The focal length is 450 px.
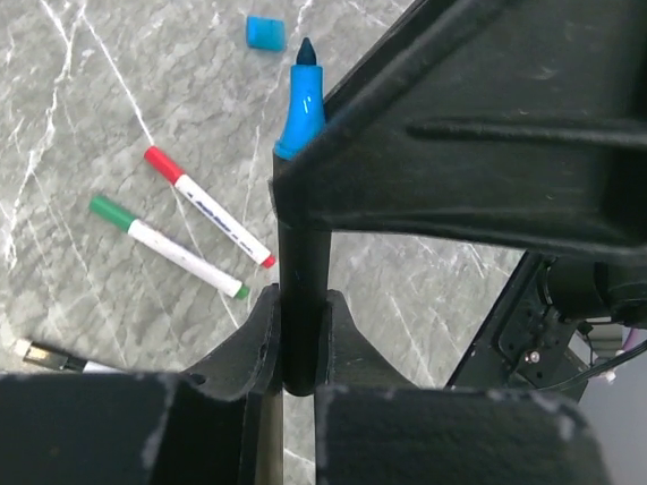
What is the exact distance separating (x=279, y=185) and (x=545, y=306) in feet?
1.310

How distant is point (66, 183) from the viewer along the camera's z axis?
30.4 cm

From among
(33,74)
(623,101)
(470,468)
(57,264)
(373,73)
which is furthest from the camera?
(33,74)

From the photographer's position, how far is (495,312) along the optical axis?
411 millimetres

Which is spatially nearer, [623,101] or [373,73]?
[623,101]

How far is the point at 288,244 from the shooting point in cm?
11.4

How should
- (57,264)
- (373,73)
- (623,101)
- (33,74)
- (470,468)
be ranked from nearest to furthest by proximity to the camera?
(470,468) < (623,101) < (373,73) < (57,264) < (33,74)

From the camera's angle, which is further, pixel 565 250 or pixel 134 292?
pixel 134 292

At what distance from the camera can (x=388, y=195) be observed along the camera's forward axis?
0.313 feet

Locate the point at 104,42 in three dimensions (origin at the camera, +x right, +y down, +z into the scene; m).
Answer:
(-0.165, -0.151, 0.335)

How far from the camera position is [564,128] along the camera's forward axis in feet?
0.275

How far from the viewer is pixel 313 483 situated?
318mm

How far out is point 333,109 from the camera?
115mm

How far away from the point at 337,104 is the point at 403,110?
0.032 meters

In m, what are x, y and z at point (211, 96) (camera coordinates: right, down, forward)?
(-0.090, -0.117, 0.357)

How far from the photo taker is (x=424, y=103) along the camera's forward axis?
0.282ft

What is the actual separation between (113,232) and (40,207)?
4.8 cm

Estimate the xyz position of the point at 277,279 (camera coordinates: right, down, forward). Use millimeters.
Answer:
(-36, 28, 343)

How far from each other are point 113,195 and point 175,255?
61 mm

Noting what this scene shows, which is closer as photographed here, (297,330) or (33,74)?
(297,330)

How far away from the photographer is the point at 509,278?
1.424 ft

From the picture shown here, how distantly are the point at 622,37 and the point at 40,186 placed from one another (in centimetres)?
32.8

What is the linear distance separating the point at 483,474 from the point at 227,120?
1.171 ft
